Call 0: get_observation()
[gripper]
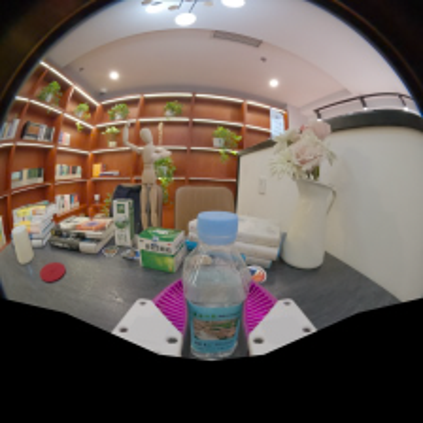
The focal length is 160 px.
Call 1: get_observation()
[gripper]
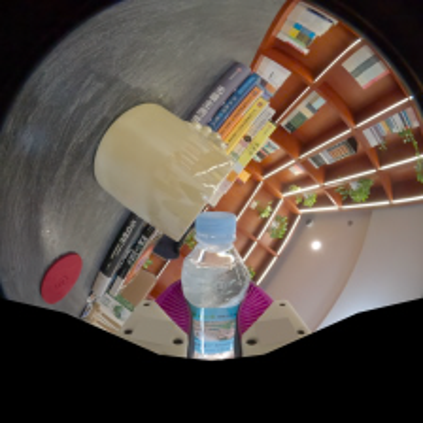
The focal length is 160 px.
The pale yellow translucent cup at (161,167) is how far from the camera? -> About 0.090 m
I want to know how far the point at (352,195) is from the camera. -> About 1.254 m
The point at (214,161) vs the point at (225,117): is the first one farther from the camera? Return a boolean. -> False
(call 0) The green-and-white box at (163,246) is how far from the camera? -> About 0.312 m
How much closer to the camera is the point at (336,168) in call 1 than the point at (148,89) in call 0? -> 0.406 m
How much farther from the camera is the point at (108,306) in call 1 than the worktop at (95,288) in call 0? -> 0.066 m
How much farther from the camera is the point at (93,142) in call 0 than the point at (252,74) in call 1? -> 1.722 m
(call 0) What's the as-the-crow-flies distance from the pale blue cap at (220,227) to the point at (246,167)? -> About 1.140 m
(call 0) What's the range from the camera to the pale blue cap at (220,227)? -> About 0.099 m
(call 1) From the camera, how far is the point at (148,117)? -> About 0.092 m
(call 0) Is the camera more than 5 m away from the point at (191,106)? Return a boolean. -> False
